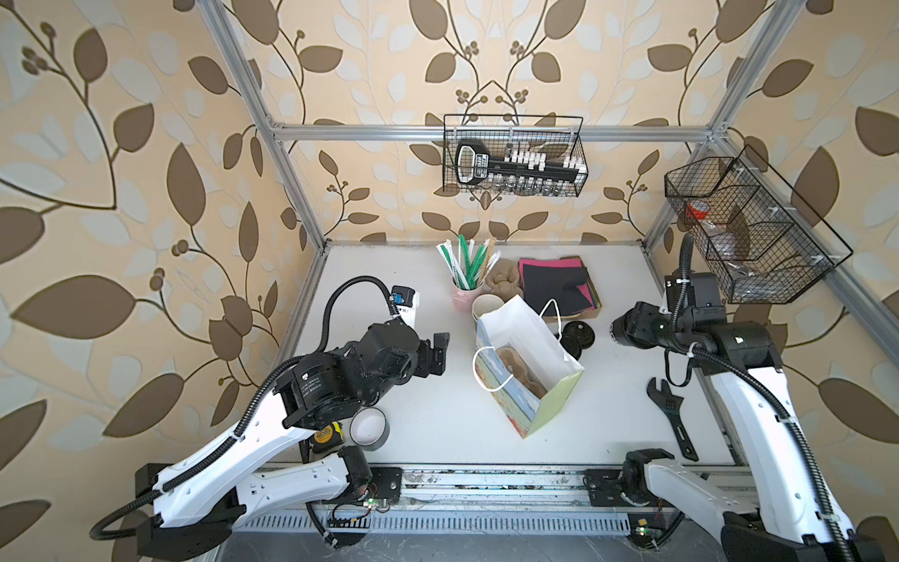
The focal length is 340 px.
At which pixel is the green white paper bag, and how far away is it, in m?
(530, 371), 0.876 m
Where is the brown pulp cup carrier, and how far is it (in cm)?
(516, 364), 90.5 cm
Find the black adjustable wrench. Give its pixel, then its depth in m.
(671, 403), 0.858 m
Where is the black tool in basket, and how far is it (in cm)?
(473, 163), 85.7 cm
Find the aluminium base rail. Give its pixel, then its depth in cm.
(391, 487), 75.0 cm
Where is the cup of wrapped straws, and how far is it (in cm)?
(467, 264), 99.0 cm
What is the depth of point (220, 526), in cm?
47.2
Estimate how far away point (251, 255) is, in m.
0.89
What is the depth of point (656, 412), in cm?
86.1
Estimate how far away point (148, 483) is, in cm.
40.7
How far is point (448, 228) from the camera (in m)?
1.22
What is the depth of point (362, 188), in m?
1.09
